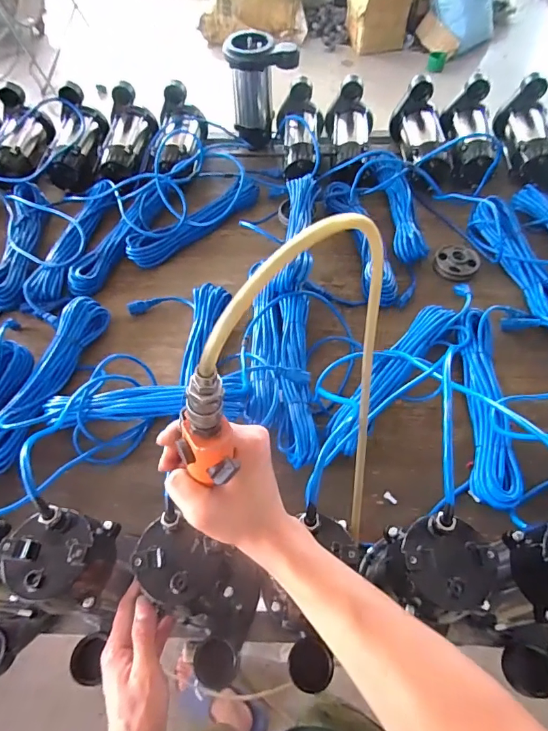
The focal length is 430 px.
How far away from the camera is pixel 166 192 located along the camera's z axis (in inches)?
38.85

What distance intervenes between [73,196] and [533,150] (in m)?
1.098

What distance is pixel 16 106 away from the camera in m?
1.128

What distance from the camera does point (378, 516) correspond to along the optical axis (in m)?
0.652

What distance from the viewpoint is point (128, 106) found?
1.125m

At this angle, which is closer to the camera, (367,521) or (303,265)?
(367,521)

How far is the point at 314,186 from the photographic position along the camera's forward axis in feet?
3.134

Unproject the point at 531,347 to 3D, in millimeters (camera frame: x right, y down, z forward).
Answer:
(491, -34, 822)

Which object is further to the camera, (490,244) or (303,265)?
(490,244)

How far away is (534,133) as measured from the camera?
109.0cm

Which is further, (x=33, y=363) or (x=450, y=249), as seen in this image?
(x=450, y=249)

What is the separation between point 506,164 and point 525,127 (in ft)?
0.336

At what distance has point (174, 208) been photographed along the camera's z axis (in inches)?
39.62

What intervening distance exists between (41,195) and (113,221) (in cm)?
22.7

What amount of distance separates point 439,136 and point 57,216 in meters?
0.943

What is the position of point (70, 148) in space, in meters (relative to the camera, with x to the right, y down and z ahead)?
(-0.498, -0.532, 1.057)

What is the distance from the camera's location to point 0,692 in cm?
118.3

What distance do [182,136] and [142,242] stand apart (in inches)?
12.82

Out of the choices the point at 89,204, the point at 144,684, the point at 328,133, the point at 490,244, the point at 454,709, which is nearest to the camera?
the point at 454,709

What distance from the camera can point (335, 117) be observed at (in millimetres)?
1111

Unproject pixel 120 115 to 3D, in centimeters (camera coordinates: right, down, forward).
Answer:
(-40.4, -65.8, 113.7)

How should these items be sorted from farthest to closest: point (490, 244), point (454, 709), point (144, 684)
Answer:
point (490, 244) → point (144, 684) → point (454, 709)

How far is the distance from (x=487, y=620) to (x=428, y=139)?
104.4cm
